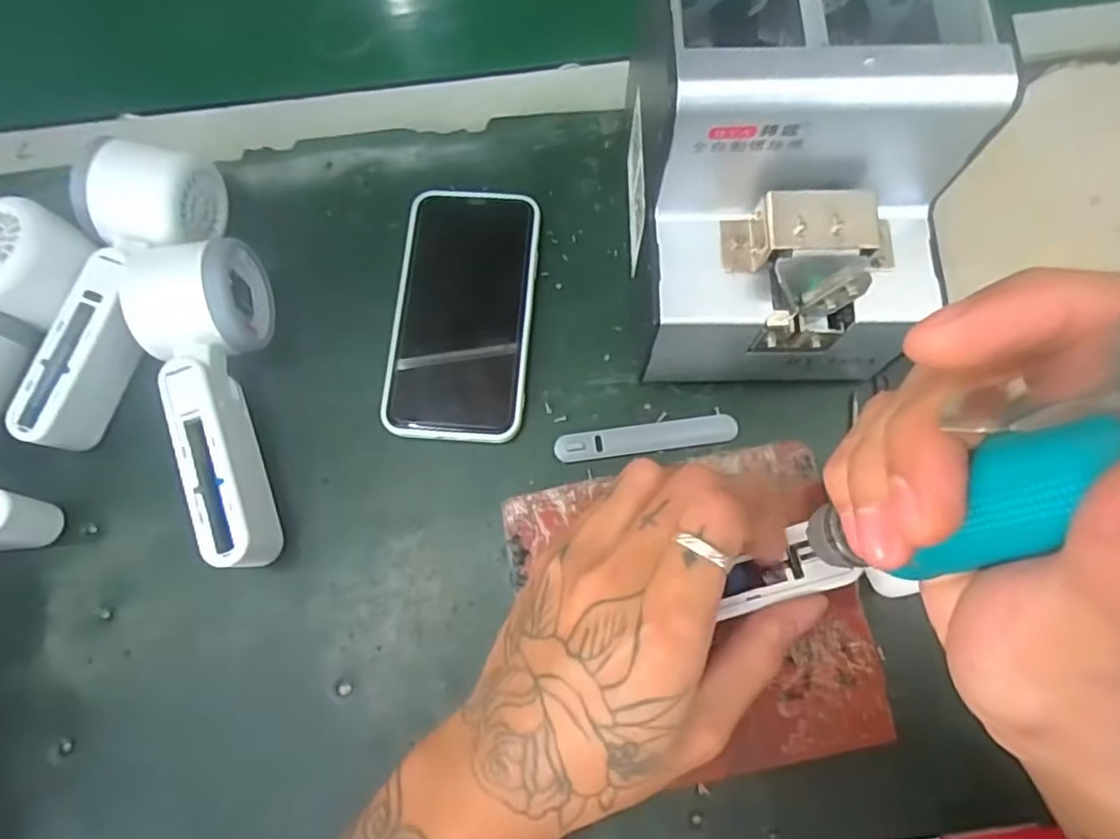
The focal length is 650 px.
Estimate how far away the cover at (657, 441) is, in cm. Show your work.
Opposite edges: (553, 451), (738, 426)
Actual size parallel to the image plane ≈ 9.8 cm
Size in the image = √((738 − 553)² + (451 − 426)²) = 187 px
Depth = focal length × actual size / size in the image = 650 × 9.8 / 187 = 34.1 cm
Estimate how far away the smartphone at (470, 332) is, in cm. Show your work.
Opposite edges: (472, 192), (449, 440)
Actual size parallel to the image plane ≈ 13.7 cm
Size in the image = √((472 − 449)² + (440 − 192)²) = 249 px
Depth = focal length × actual size / size in the image = 650 × 13.7 / 249 = 35.8 cm
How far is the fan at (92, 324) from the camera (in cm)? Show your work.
Opposite edges: (162, 146), (82, 451)
Actual size parallel to the image plane ≈ 16.3 cm
Size in the image = √((162 − 82)² + (451 − 146)²) = 315 px
Depth = focal length × actual size / size in the image = 650 × 16.3 / 315 = 33.6 cm
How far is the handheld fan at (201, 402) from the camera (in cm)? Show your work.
Opposite edges: (188, 243), (238, 568)
Actual size parallel to the image plane ≈ 16.2 cm
Size in the image = √((238 − 188)² + (568 − 243)²) = 329 px
Depth = focal length × actual size / size in the image = 650 × 16.2 / 329 = 32.0 cm
